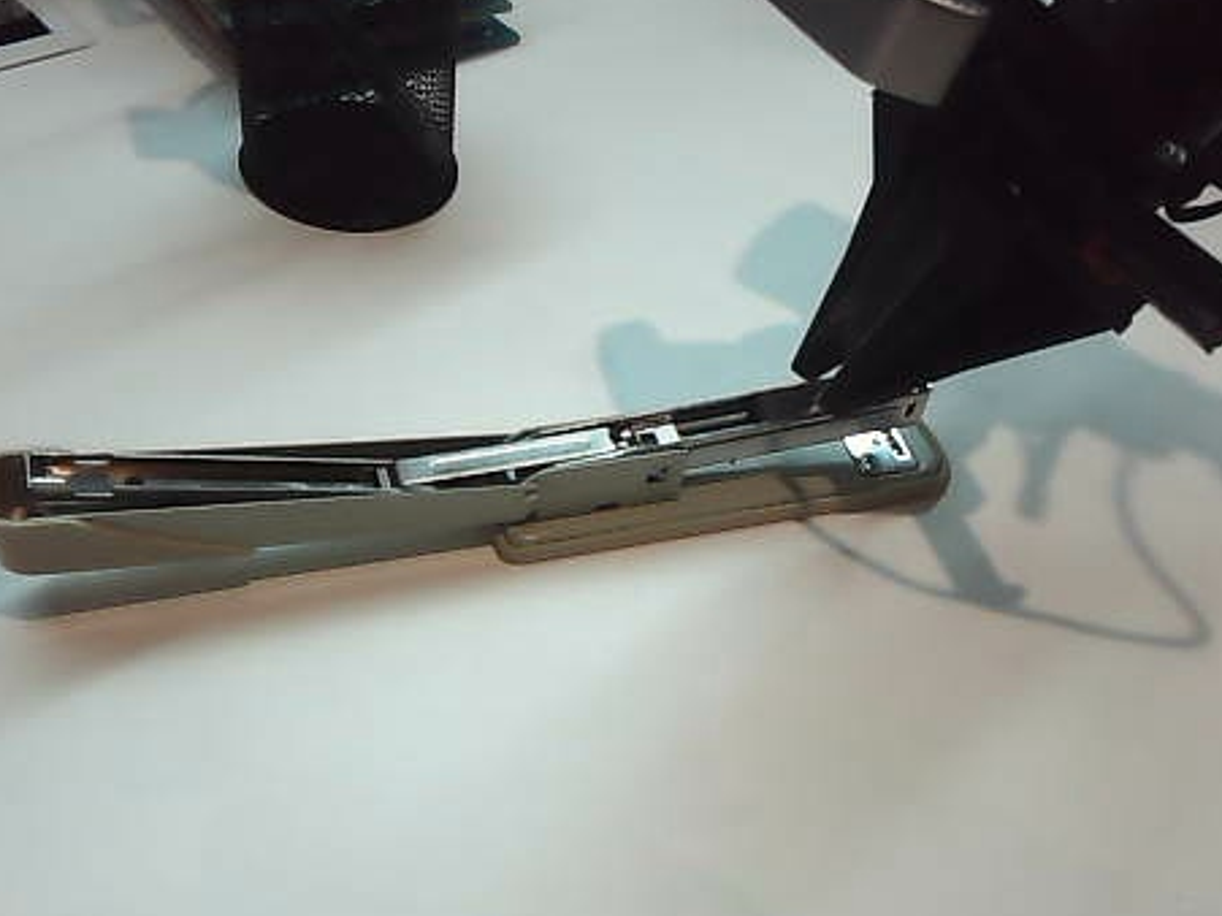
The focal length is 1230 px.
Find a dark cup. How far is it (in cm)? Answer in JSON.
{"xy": [348, 20], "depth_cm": 42.6}
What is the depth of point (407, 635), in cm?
35.3
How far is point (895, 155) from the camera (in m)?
0.34
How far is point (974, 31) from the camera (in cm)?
28.6
